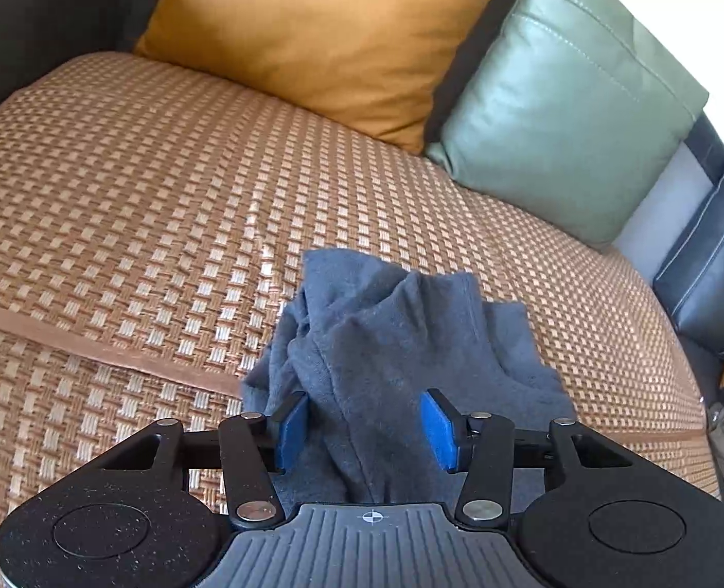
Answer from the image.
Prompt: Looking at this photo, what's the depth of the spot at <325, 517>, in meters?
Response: ~0.058 m

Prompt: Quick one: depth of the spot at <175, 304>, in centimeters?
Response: ~20.8 cm

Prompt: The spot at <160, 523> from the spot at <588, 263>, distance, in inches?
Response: ~25.1 in

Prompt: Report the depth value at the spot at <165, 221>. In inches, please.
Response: ~9.5 in

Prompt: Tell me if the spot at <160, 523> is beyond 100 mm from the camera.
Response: no

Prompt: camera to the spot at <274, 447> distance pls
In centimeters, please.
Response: ~9.5 cm

